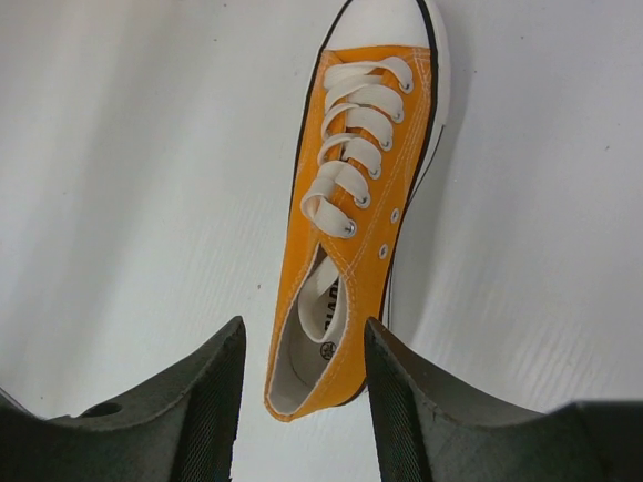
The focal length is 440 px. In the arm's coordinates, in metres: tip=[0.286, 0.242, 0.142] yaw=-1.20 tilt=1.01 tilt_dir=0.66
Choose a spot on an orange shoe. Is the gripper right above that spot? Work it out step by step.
Orange shoe: pixel (375, 113)
Spot straight below the gripper: (391, 315)
Gap right in the image ≈ 0.009 m, after correcting for the viewing angle (in raw pixels, the point is left of the landing spot)
Gap up in the image ≈ 0.101 m
Image right, in the arm's axes = (cos(yaw), sin(yaw)) = (cos(-1.20), sin(-1.20)) = (0.362, -0.932)
Image up, in the arm's axes = (-sin(yaw), cos(yaw)) = (0.932, 0.362)
Move = gap right × image right + gap up × image up = 0.009 × (0.362, -0.932) + 0.101 × (0.932, 0.362) = (0.097, 0.028) m
Goal = tip + move = (0.286, 0.242) + (0.097, 0.028) = (0.383, 0.270) m
Length of the move = √(0.097² + 0.028²) = 0.101 m
Lined up (within 0.02 m)? 0.101 ≥ 0.02, so no
